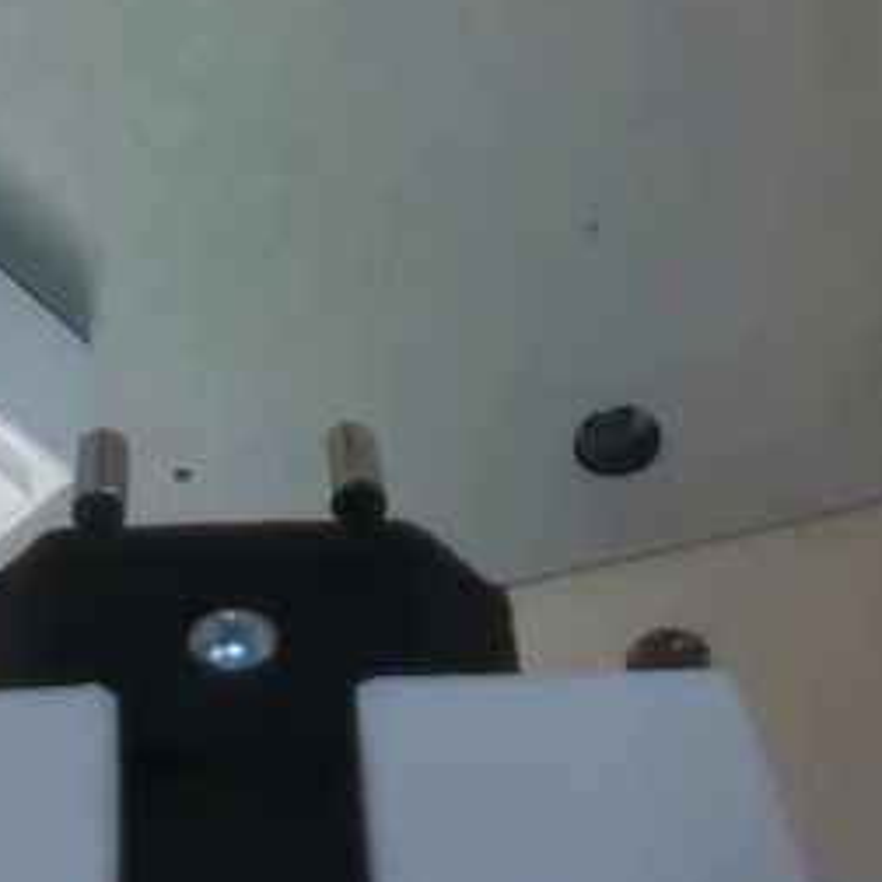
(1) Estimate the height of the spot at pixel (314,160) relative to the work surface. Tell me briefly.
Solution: Measured up from the work surface, the spot at pixel (314,160) is at 0.0 cm.
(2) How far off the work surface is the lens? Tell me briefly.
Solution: The lens's height over the work surface is 35.7 cm.
